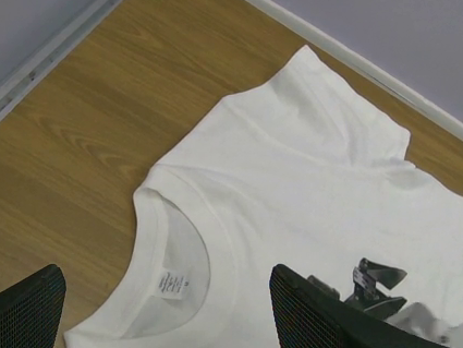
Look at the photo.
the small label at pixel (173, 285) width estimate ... 25 mm
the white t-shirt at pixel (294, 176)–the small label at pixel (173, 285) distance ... 187 mm
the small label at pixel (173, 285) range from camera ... 369 mm
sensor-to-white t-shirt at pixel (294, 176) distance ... 457 mm
